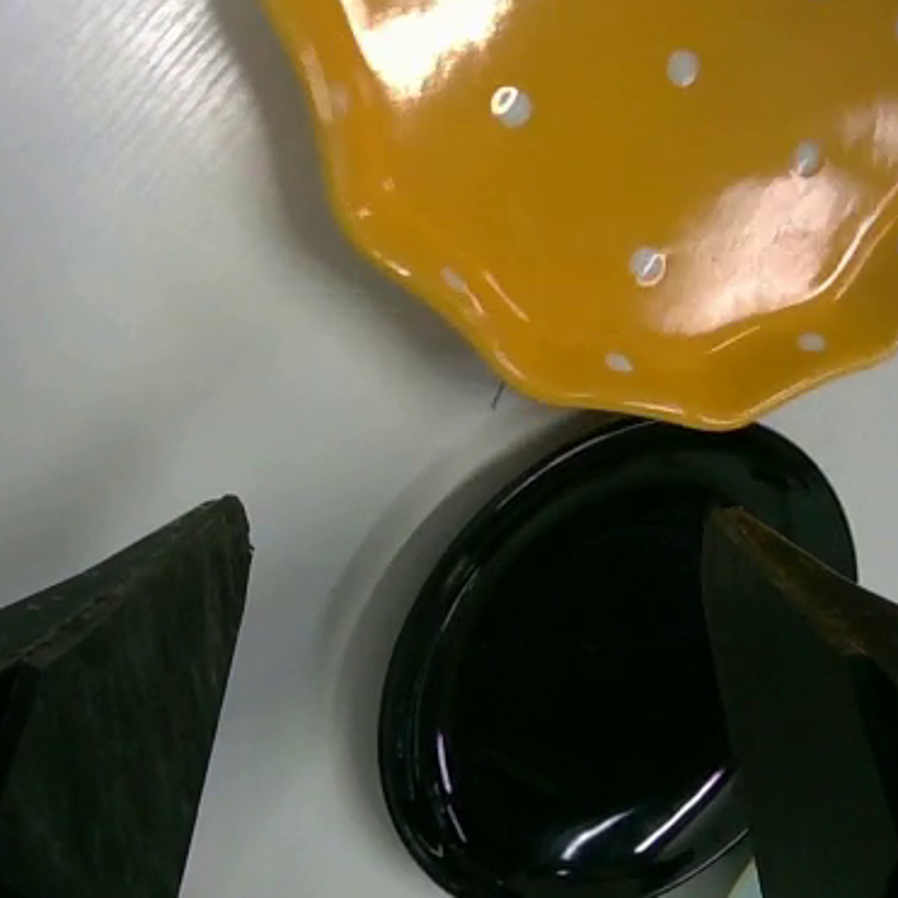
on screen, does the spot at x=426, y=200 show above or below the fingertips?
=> Above.
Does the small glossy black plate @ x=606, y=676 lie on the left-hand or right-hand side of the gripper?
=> Right.
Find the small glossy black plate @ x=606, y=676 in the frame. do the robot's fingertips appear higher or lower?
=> Higher.
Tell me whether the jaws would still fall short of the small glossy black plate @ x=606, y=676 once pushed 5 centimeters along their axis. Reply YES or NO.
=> NO.
